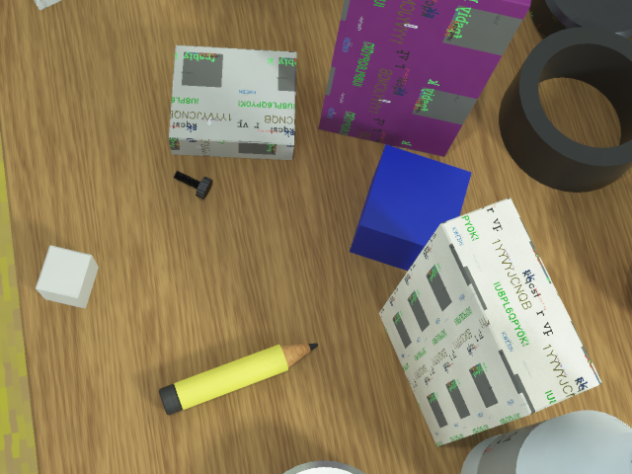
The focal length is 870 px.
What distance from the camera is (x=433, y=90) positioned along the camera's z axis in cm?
51.9

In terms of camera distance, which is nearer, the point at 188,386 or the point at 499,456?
the point at 499,456

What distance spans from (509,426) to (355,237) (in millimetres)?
154

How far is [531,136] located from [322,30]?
0.17 meters

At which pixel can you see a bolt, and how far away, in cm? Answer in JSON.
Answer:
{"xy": [196, 184], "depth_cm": 57.2}

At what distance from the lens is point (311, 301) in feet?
1.85

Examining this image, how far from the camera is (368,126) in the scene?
1.908 ft

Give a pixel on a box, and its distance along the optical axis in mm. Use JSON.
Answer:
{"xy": [233, 103], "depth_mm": 573}

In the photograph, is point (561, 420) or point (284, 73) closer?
point (561, 420)

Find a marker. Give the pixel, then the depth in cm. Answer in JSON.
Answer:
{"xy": [231, 376], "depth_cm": 52.8}

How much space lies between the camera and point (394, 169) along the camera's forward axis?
536mm

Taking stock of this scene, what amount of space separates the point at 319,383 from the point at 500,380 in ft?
0.59

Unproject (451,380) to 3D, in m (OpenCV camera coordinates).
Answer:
(0.072, 0.076, 0.461)

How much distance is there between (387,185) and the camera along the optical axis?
533 millimetres

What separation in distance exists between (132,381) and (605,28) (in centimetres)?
39.8

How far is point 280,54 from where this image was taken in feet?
1.92

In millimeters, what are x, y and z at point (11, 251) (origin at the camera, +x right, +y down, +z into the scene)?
(-489, 23, 1400)

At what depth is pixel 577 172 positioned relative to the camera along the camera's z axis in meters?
0.57

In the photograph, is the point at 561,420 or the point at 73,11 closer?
the point at 561,420

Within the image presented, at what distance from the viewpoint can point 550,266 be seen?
585 mm

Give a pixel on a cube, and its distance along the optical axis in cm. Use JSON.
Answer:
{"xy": [407, 206], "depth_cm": 52.9}
